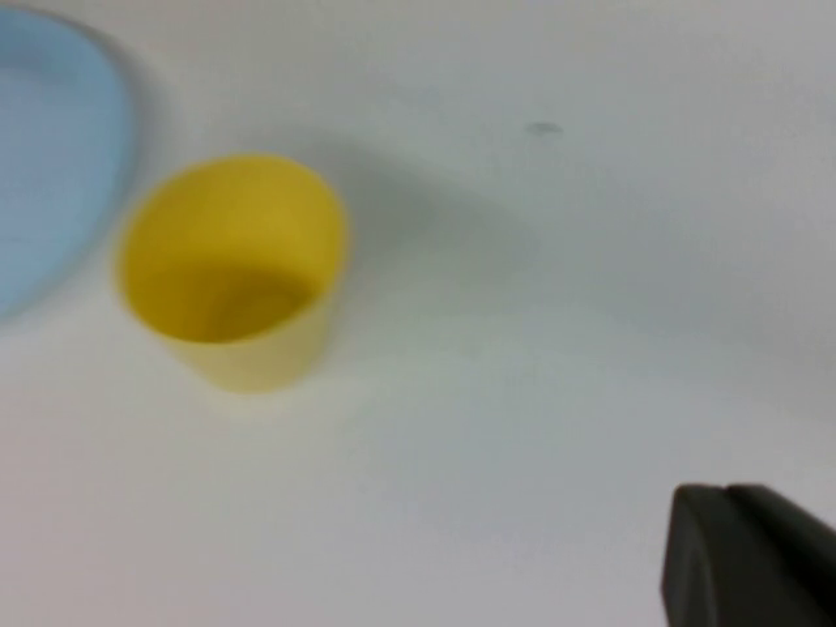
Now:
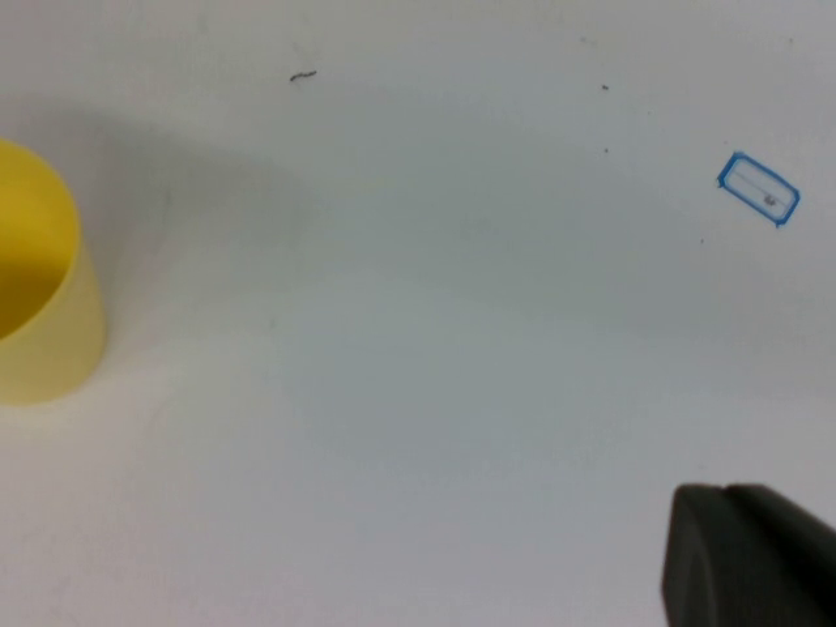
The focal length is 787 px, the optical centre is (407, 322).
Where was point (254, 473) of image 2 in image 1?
[437, 498]
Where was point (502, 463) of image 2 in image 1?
hidden
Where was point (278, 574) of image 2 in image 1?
[450, 600]
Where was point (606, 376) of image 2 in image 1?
[807, 466]
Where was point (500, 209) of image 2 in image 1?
[711, 280]
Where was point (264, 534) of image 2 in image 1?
[440, 559]
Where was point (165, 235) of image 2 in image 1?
[384, 263]
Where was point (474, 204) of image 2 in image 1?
[685, 271]
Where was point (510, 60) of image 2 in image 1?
[737, 135]
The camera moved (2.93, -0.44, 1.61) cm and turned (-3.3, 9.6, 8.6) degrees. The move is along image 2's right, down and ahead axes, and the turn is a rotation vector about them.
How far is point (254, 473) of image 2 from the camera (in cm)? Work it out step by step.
Match in image 1: (437, 498)
Lens distortion: small
Without the rotation = (437, 498) rotated by (3.3, -9.6, -8.6) degrees = (328, 455)
Shift in x = 328 − 254 = 74 px
Pixels from centre = 328 − 407 = -79 px
Depth = (focal length × move right − pixels from centre × move ahead) / shift = (787 × 2.93 − (-79) × 1.61) / 74 = (2305.91 − (-127.19)) / 74 = 2433.1 / 74 = 32.9 cm
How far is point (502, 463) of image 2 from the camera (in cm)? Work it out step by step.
Match in image 1: hidden, so can't triangulate
Depth by eye ≈ 33.3 cm
